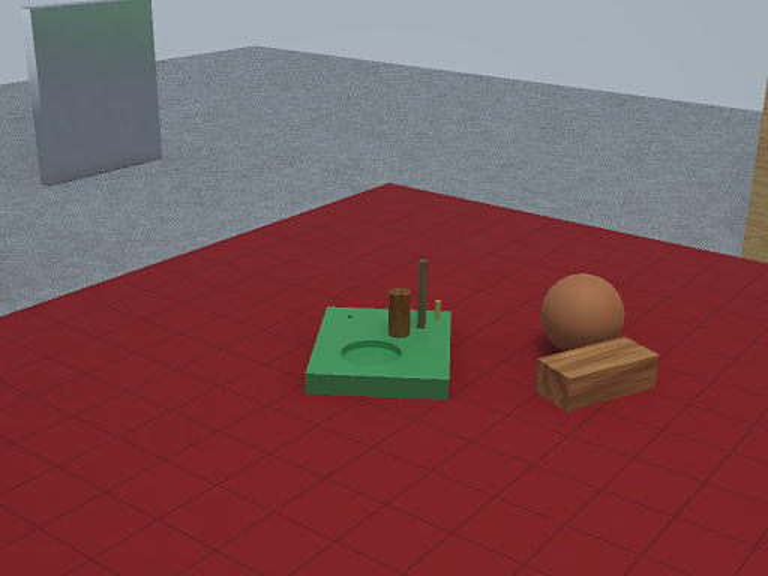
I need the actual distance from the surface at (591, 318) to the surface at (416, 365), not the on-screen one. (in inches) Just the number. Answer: 6
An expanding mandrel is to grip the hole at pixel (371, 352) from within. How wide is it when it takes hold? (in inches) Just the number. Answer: 2
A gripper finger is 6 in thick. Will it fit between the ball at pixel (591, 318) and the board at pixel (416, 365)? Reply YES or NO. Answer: NO.
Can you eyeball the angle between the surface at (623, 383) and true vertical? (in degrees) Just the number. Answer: 0
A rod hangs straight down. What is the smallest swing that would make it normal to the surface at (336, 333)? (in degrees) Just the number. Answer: 0
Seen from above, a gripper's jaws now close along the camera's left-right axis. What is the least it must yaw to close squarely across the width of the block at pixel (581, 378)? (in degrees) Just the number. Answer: 60
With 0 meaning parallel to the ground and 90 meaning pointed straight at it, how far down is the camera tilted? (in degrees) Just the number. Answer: 21
